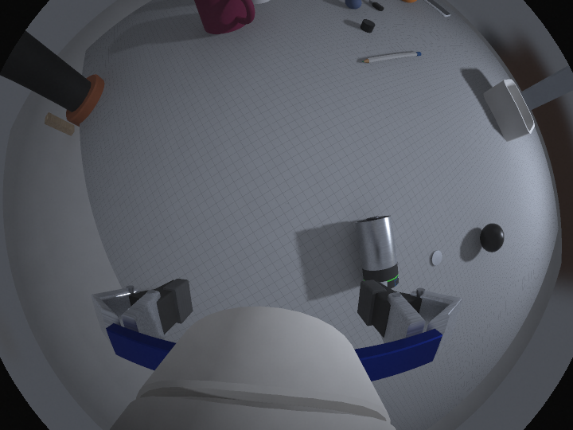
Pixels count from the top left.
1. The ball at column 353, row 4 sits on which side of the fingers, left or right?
Right.
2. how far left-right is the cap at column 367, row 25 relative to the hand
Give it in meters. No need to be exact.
Right 0.13 meters.
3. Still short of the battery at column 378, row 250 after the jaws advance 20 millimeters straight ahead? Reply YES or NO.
YES.
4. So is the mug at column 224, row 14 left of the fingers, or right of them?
Left.
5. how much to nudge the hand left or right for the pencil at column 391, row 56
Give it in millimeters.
Right 153 millimeters.
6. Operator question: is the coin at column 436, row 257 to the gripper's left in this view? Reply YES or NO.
NO.
